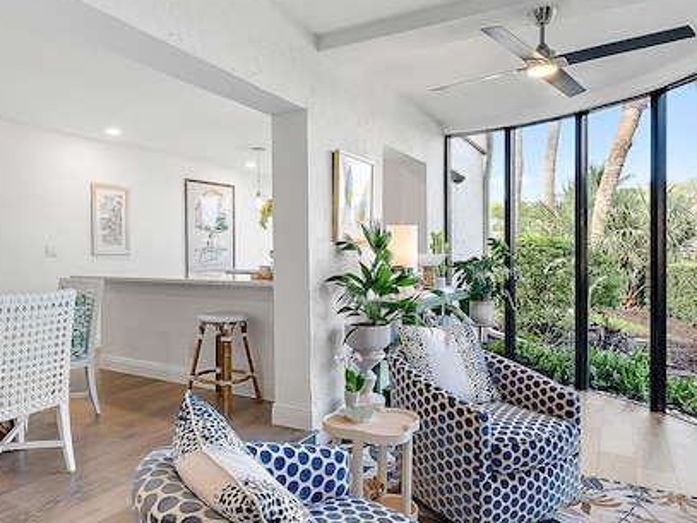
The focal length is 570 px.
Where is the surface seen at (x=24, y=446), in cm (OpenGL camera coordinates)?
(-160, -91, -271)

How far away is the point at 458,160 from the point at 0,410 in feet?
16.1

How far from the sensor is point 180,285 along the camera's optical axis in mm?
4740

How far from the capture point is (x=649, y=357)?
14.9 feet

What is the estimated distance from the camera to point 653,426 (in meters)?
4.13

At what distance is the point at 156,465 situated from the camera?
1.36 metres

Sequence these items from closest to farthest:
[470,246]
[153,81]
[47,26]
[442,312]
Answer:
[47,26]
[153,81]
[442,312]
[470,246]

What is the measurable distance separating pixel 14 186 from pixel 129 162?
4.86 feet

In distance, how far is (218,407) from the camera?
4.04 meters

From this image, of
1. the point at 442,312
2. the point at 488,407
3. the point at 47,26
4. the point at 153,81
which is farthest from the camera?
the point at 442,312

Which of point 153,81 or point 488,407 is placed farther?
point 153,81

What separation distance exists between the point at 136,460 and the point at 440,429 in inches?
63.8

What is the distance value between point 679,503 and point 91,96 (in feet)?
15.6

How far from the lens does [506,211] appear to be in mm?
5630

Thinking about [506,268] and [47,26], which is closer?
[47,26]

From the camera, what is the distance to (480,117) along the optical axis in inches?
221

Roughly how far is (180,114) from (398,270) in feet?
8.81

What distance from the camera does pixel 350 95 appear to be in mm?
4061

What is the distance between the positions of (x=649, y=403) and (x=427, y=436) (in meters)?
2.75

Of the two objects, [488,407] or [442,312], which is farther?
[442,312]

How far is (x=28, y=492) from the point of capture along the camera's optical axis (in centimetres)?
252

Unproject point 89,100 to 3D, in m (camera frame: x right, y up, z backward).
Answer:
(-2.18, 1.36, -4.63)

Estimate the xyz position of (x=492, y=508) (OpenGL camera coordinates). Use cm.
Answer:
(58, -101, -239)
